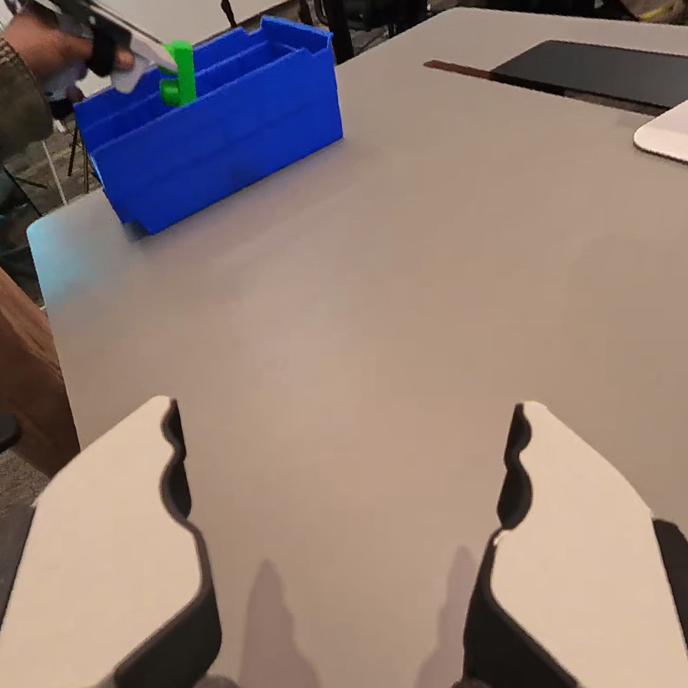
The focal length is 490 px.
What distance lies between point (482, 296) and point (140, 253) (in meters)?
0.395

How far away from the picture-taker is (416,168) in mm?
548

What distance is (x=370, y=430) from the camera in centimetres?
30.8

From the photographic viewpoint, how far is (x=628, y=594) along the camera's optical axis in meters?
0.066

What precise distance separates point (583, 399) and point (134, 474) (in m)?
0.265

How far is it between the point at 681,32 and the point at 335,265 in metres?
0.491

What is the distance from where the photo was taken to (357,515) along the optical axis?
264 mm

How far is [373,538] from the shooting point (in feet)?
0.825

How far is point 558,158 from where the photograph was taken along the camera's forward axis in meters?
0.487

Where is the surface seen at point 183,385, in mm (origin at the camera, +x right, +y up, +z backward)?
(-127, -37, -391)

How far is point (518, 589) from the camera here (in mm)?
67

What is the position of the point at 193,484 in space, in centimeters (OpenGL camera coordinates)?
(-9.9, -9.5, -31.2)

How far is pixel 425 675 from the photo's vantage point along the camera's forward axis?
195 millimetres

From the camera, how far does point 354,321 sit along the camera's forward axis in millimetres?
392

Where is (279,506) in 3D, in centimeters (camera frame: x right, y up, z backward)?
(-3.9, -10.0, -28.2)

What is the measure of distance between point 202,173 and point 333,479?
43.3 cm
